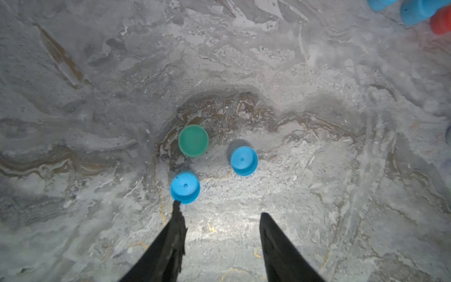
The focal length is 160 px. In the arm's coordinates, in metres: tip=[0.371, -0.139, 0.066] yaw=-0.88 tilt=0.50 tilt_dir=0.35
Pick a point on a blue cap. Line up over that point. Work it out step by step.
Blue cap: at (185, 185)
Where the gripper would land: (211, 189)
Error right in the picture: about -0.023 m
Error up in the picture: about 0.006 m
Picture right, in the arm's axes = (cos(yaw), sin(yaw)) = (cos(-0.88), sin(-0.88)) = (0.637, -0.771)
Picture up, in the arm's axes = (-sin(yaw), cos(yaw)) = (0.771, 0.637)
Move = error right * picture right + error up * picture up = -0.023 * (0.637, -0.771) + 0.006 * (0.771, 0.637) = (-0.010, 0.022) m
Target = tip + move = (0.371, -0.139) + (-0.010, 0.022) = (0.361, -0.117) m
Distance to move = sqrt((-0.010)^2 + 0.022^2) = 0.024 m
Lined up before moving (within 0.02 m)? 0.024 >= 0.02, so no
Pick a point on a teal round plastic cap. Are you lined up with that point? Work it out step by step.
Teal round plastic cap: at (193, 137)
Where the gripper would land: (211, 189)
Error right in the picture: about -0.017 m
Error up in the picture: about 0.047 m
Picture right, in the arm's axes = (cos(yaw), sin(yaw)) = (cos(-0.88), sin(-0.88)) = (0.637, -0.771)
Picture up, in the arm's axes = (-sin(yaw), cos(yaw)) = (0.771, 0.637)
Move = error right * picture right + error up * picture up = -0.017 * (0.637, -0.771) + 0.047 * (0.771, 0.637) = (0.025, 0.043) m
Target = tip + move = (0.371, -0.139) + (0.025, 0.043) = (0.396, -0.096) m
Distance to move = sqrt(0.025^2 + 0.043^2) = 0.050 m
Lined up (within 0.02 m)? 0.050 >= 0.02, so no
